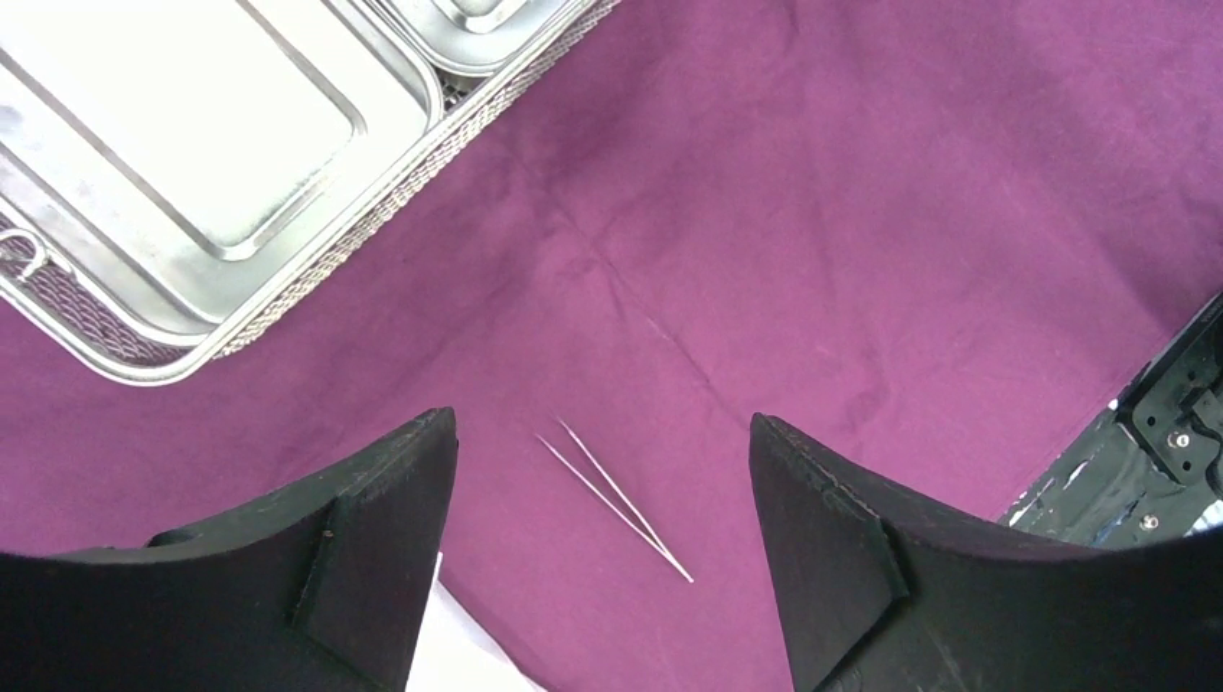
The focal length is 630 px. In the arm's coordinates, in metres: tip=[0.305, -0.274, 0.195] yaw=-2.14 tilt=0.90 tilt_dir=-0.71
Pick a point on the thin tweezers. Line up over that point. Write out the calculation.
Thin tweezers: at (651, 539)
Spot straight below the gripper: (547, 389)
Gap right in the image: about 0.055 m
Gap up in the image: about -0.082 m
Image right, in the arm's axes = (cos(yaw), sin(yaw)) = (cos(-2.14), sin(-2.14)) = (-0.539, -0.842)
Image up, in the arm's axes = (-sin(yaw), cos(yaw)) = (0.842, -0.539)
Move = gap right * image right + gap up * image up = 0.055 * (-0.539, -0.842) + (-0.082) * (0.842, -0.539) = (-0.099, -0.002) m
Target = tip + move = (0.305, -0.274) + (-0.099, -0.002) = (0.206, -0.276) m
Distance to move = sqrt((-0.099)^2 + (-0.002)^2) = 0.099 m
Lined up already (within 0.02 m)? 0.099 >= 0.02, so no
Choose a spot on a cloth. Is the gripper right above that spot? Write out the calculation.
Cloth: at (842, 215)
Spot straight below the gripper: (547, 389)
Gap right in the image: about 0.163 m
Gap up in the image: about 0.094 m
Image right, in the arm's axes = (cos(yaw), sin(yaw)) = (cos(-2.14), sin(-2.14)) = (-0.539, -0.842)
Image up, in the arm's axes = (-sin(yaw), cos(yaw)) = (0.842, -0.539)
Move = gap right * image right + gap up * image up = 0.163 * (-0.539, -0.842) + 0.094 * (0.842, -0.539) = (-0.009, -0.188) m
Target = tip + move = (0.305, -0.274) + (-0.009, -0.188) = (0.296, -0.462) m
Distance to move = sqrt((-0.009)^2 + (-0.188)^2) = 0.188 m
Lined up (within 0.02 m)? 0.188 >= 0.02, so no
